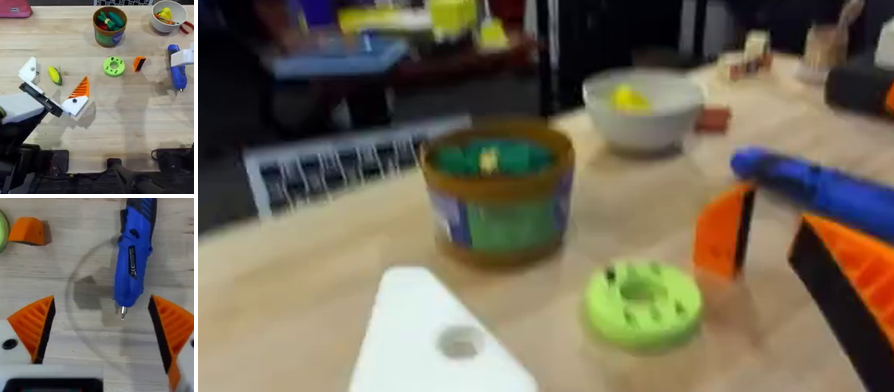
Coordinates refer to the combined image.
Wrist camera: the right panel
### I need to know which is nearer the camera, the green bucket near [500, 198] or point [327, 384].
Point [327, 384]

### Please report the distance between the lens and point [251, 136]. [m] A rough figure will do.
Approx. 2.00m

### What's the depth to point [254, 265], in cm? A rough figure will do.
Approx. 53cm

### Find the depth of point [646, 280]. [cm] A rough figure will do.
Approx. 46cm

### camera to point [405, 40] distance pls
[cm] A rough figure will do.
Approx. 170cm

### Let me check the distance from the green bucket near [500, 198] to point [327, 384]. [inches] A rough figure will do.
Approx. 7in

